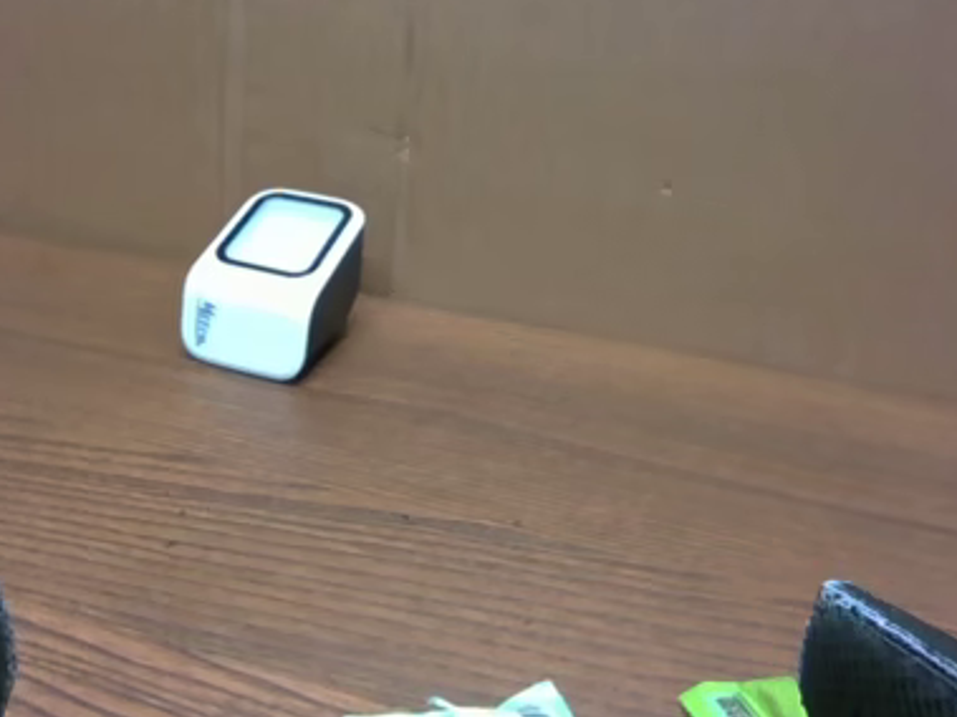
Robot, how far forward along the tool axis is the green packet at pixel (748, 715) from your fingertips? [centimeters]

Something like 14.5 cm.

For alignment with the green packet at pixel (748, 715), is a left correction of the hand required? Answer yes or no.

no

